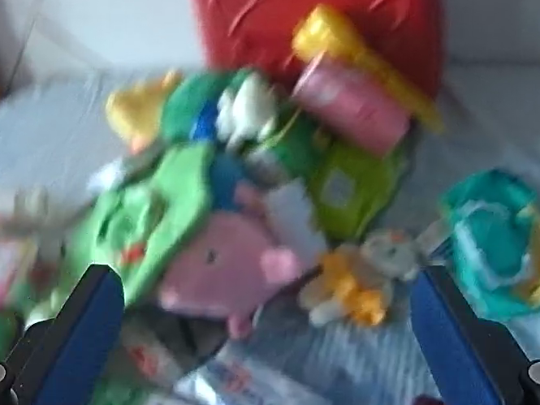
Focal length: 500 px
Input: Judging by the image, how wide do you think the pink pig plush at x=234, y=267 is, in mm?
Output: 98 mm
